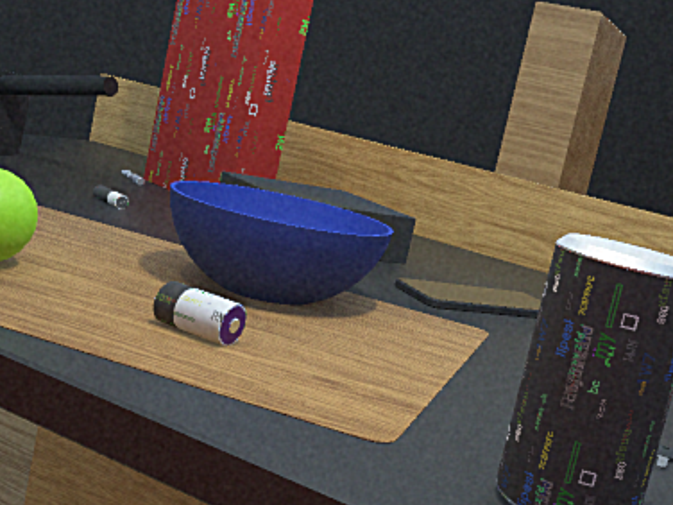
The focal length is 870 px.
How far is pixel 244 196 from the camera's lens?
751mm

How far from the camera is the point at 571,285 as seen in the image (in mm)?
355

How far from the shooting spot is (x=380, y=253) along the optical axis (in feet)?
2.15

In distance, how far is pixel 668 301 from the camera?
341 mm

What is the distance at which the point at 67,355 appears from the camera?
463 millimetres

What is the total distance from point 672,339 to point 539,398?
6.1cm

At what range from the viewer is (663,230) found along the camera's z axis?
3.440ft

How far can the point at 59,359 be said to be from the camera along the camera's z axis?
1.495 ft

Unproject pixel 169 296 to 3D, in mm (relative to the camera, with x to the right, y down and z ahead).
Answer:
(-98, 26, 536)

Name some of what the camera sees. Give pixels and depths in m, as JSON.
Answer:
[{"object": "phone", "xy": [469, 298], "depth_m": 0.795}, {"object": "battery", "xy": [199, 314], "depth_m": 0.523}, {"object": "can", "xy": [596, 385], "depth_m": 0.348}, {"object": "box", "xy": [226, 81], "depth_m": 1.044}]

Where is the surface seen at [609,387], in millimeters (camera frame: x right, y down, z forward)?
(112, 56, 347)

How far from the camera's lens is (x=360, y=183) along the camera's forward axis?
1.26 metres
